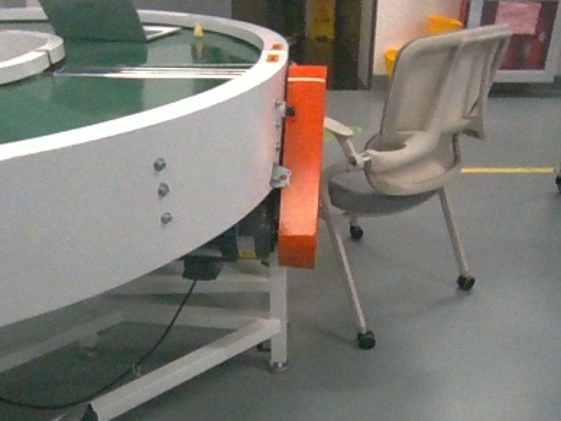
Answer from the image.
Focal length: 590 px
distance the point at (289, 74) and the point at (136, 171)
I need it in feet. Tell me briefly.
Around 1.7 ft, point to point.
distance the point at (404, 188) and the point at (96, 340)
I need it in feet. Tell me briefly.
Around 3.2 ft, point to point.
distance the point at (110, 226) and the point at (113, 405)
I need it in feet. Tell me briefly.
Around 1.9 ft, point to point.
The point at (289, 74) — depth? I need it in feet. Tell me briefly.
4.2 ft, roughly.
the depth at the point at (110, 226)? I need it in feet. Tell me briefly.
Roughly 2.8 ft from the viewpoint.
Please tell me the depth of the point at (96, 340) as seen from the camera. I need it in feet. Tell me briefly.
Roughly 5.6 ft from the viewpoint.
